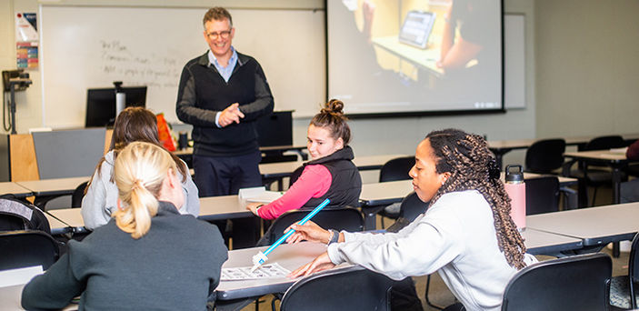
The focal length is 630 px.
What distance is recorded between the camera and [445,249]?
1696 millimetres

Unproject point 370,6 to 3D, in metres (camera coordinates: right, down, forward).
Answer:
(0.62, -1.82, 7.75)

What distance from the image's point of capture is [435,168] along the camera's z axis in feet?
6.06

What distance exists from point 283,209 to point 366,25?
207 inches

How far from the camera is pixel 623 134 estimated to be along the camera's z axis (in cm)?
760

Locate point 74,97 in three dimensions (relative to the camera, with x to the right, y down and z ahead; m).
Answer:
(-2.63, -0.62, 6.77)

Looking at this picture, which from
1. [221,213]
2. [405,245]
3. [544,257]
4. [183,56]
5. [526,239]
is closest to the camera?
[405,245]

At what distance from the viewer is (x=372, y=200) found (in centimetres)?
338

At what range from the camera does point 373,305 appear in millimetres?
1919

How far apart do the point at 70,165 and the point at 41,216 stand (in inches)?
101

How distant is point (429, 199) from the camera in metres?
1.89

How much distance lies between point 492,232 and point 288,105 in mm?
5979

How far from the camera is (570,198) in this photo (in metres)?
3.82

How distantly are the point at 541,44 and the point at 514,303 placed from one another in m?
7.85

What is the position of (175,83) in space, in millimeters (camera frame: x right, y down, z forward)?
(-1618, -814, 7113)

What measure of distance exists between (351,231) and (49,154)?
3.13m

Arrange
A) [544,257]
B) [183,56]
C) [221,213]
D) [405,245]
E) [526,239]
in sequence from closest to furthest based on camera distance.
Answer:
1. [405,245]
2. [526,239]
3. [221,213]
4. [544,257]
5. [183,56]

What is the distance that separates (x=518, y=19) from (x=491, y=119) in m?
1.43

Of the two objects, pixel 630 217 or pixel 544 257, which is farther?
pixel 544 257

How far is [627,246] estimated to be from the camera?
185 inches

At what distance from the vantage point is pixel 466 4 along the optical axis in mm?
8180

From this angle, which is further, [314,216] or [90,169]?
[90,169]

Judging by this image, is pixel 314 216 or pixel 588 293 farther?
pixel 314 216
